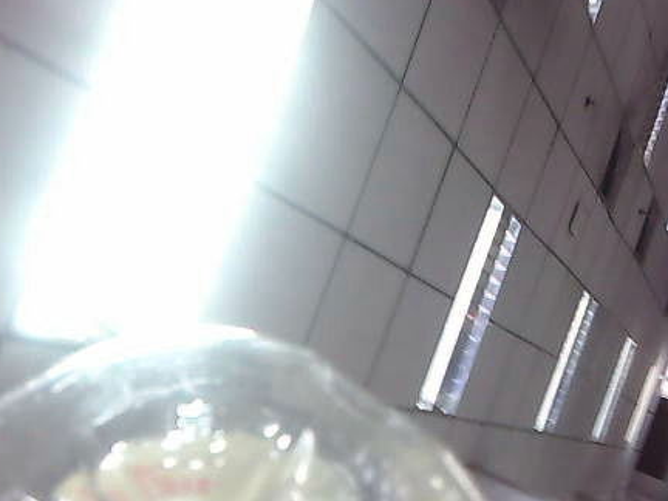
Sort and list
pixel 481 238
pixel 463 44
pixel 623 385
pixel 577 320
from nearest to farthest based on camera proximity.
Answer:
pixel 463 44 → pixel 481 238 → pixel 577 320 → pixel 623 385

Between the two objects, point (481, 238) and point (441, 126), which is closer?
point (441, 126)

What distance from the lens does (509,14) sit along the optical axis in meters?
2.91

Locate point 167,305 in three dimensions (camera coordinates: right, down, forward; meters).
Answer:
(-0.455, 0.150, 1.889)

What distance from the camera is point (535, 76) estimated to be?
326.5 centimetres

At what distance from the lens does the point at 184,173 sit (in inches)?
71.20

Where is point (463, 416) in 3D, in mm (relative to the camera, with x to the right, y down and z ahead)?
(686, 888, 3780)

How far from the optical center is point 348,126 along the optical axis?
2.30 metres

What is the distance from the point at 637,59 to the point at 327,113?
9.114ft

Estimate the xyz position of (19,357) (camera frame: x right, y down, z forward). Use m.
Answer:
(-0.722, 0.247, 1.565)

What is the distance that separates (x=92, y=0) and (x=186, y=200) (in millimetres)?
550

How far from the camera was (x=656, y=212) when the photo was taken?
17.588 ft

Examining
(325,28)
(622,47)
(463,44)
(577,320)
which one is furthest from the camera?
(577,320)

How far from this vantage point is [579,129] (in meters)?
3.85

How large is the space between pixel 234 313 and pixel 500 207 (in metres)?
1.72

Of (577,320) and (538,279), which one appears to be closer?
(538,279)

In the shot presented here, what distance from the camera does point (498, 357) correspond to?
154.96 inches

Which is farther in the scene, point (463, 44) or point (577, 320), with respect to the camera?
point (577, 320)

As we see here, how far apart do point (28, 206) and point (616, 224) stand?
4.14 meters

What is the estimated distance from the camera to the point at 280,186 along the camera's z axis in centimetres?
211.5

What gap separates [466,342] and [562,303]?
116.0cm

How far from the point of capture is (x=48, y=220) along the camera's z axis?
1.53 m

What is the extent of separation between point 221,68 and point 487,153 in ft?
5.38
